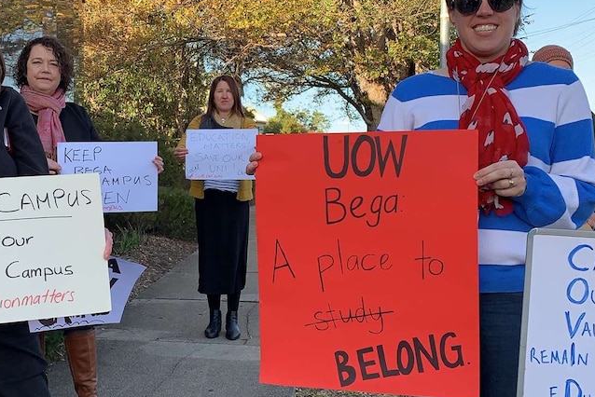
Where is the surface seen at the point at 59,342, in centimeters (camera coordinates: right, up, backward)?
(-180, -109, -442)

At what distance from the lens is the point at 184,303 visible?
20.8 ft

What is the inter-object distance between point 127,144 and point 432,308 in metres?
2.68

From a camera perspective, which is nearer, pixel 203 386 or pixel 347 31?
pixel 203 386

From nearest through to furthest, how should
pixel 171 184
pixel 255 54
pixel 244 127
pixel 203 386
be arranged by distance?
pixel 203 386 → pixel 244 127 → pixel 171 184 → pixel 255 54

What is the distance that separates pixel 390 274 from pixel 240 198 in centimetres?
295

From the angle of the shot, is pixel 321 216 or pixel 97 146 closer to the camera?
pixel 321 216

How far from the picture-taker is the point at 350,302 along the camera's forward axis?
75.7 inches

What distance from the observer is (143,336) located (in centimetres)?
511

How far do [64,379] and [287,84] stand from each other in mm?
13718

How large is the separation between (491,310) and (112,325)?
4323mm

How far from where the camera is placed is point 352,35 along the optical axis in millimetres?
13500

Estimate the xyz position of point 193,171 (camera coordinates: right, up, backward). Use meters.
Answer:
(-0.80, 0.20, -4.57)

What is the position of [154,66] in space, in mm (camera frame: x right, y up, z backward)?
(-3124, 2879, -12898)

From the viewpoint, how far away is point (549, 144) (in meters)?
1.78

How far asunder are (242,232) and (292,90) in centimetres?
1317

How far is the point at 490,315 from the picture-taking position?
71.9 inches

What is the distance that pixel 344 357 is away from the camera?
1924mm

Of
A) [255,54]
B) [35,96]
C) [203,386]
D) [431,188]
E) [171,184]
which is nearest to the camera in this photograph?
[431,188]

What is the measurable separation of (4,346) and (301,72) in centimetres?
1434

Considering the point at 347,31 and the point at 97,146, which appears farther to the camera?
the point at 347,31

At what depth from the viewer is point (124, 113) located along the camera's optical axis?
12.8 meters

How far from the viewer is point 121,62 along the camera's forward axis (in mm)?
12359
